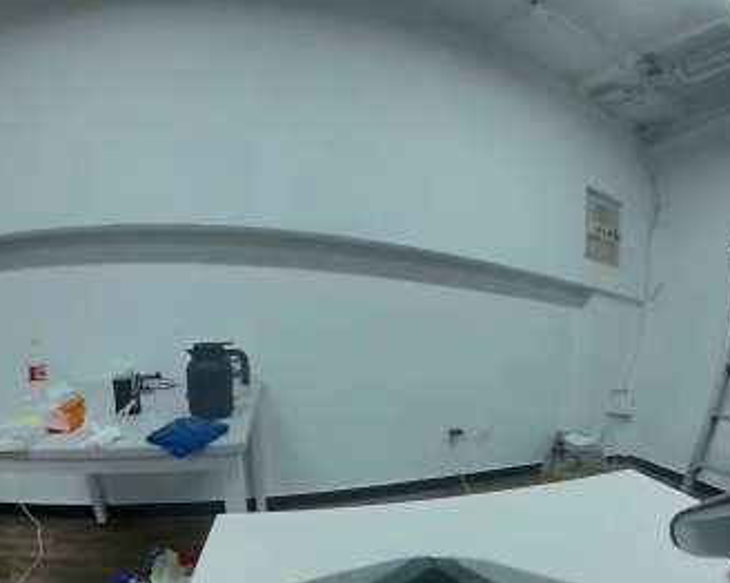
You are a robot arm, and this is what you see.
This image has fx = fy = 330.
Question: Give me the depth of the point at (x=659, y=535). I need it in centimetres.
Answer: 27.1 centimetres

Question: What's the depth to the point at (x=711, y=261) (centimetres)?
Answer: 183.6 centimetres

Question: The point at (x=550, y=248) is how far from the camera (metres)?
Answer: 2.044 metres

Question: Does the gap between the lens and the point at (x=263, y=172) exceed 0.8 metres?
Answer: yes

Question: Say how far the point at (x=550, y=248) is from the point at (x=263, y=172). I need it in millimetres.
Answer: 1737 millimetres

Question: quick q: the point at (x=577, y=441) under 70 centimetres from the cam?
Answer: no

